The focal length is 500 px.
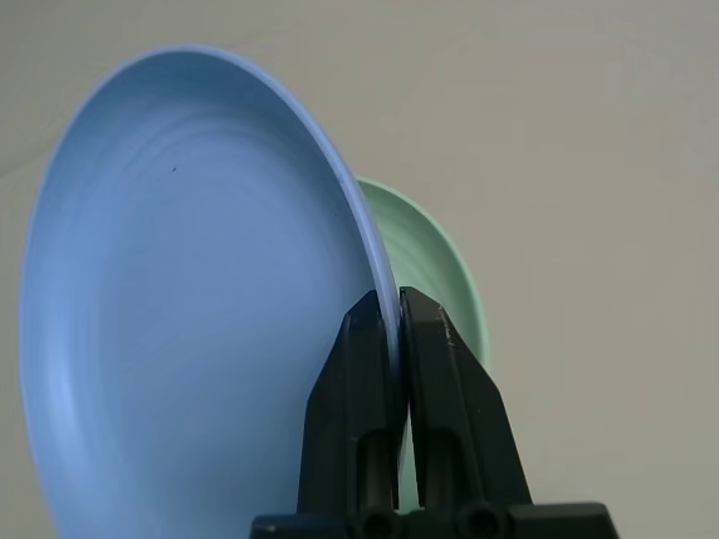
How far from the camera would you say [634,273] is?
0.20 metres

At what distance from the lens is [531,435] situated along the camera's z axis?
186 millimetres

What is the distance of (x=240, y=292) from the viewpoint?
15.6 cm

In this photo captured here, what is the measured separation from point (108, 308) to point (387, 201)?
0.12 m

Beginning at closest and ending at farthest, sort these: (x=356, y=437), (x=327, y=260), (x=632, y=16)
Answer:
(x=356, y=437)
(x=327, y=260)
(x=632, y=16)

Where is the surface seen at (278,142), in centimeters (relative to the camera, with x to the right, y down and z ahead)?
(-2.4, -3.8, 14.8)

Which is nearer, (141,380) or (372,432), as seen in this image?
(372,432)

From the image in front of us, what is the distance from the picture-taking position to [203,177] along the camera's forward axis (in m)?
0.16

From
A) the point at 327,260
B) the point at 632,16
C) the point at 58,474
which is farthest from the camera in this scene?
the point at 632,16

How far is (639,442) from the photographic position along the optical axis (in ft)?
0.57

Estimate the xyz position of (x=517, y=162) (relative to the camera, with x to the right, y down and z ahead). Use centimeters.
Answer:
(7.6, -5.1, 24.0)

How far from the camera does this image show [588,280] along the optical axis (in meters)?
0.20

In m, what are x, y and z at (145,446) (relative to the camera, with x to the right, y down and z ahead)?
(-0.076, 0.063, 0.173)

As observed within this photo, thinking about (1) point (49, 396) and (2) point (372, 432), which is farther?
(1) point (49, 396)

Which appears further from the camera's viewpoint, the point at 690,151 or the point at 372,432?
the point at 690,151

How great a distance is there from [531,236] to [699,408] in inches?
3.60

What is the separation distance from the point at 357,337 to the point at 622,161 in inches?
7.05

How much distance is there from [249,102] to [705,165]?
0.619 ft

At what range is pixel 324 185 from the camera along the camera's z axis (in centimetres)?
14.0

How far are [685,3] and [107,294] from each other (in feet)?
0.98

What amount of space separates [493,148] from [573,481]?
15.5 centimetres

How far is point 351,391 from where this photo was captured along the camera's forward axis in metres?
0.09

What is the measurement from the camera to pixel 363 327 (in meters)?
0.11
